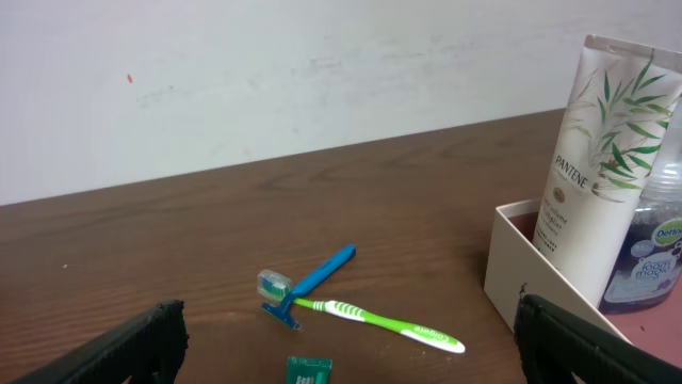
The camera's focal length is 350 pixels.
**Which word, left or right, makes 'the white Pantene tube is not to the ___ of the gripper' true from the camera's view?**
left

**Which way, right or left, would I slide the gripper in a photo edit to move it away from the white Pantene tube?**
left

